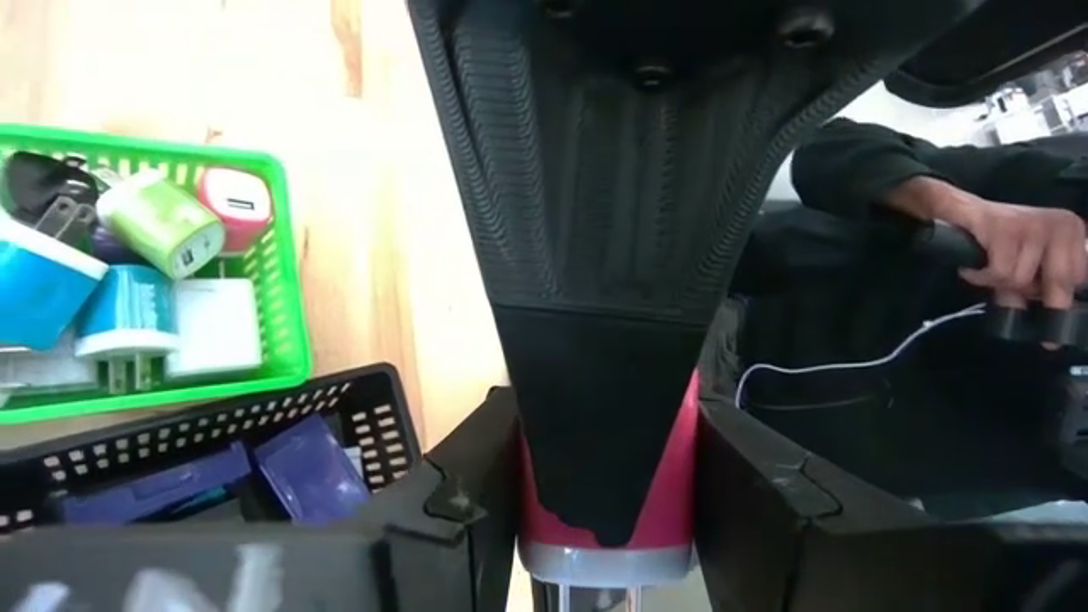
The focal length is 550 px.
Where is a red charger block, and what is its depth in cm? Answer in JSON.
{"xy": [232, 192], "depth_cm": 25.0}
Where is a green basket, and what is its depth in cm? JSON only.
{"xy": [266, 266], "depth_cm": 26.8}
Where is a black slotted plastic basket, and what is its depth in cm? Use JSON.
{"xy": [80, 461], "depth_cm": 20.3}
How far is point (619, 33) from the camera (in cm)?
4.9
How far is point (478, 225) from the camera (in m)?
0.061
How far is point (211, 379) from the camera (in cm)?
25.1
